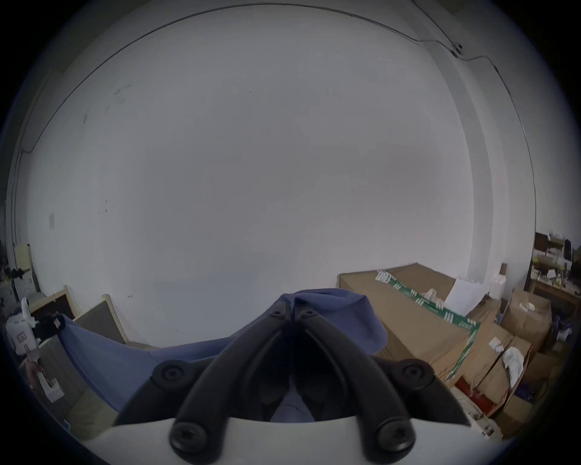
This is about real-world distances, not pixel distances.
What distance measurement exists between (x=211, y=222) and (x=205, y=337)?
2.193 feet

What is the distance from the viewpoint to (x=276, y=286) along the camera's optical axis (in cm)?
81.3

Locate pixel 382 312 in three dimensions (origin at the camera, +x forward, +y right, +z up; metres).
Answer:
(0.482, 0.307, -0.268)

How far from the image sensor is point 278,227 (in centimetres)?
77.7

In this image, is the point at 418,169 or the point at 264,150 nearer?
the point at 264,150

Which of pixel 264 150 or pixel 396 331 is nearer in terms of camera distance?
pixel 396 331

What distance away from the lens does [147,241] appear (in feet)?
2.281

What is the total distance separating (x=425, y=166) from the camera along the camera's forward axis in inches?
33.07

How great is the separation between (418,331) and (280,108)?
3.445ft

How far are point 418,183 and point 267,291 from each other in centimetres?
108.7

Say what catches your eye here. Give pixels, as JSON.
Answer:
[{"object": "shirt", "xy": [329, 301]}]

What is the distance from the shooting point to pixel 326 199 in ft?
2.586

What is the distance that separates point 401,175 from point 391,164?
0.301 feet

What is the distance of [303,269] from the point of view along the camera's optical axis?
0.820m

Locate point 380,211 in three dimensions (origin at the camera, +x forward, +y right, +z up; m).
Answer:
(0.834, 0.484, 0.115)

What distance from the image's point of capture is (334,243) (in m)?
0.823

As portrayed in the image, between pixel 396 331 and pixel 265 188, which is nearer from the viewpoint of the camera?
pixel 396 331

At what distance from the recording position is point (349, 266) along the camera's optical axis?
2.792ft
